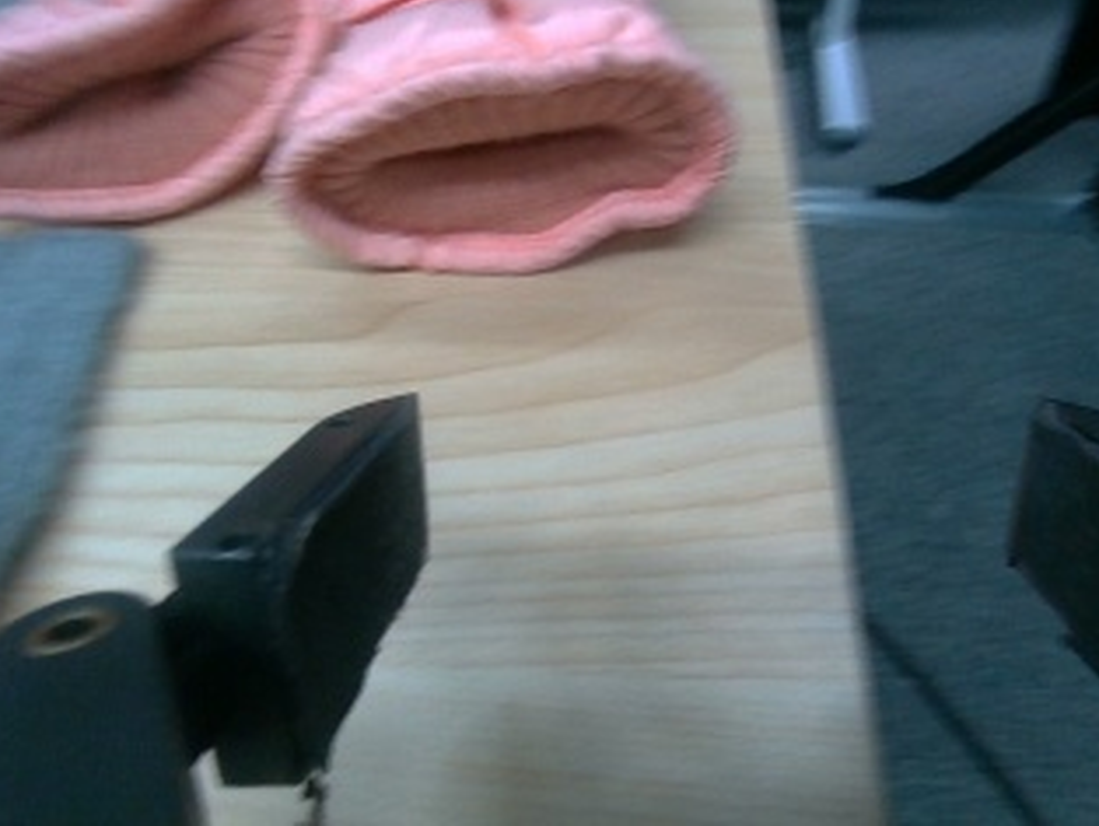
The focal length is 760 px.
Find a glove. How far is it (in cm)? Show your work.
Pixel: (505, 131)
Edge pixels: (285, 129), (729, 129)
Span in the image = 729 − 285 = 444 px
True span ≈ 9.3 cm
Distance = focal length × true span / span in the image = 760 × 9.3 / 444 = 15.9 cm
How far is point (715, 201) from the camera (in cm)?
20.2
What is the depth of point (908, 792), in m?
0.655
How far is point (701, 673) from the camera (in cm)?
11.9
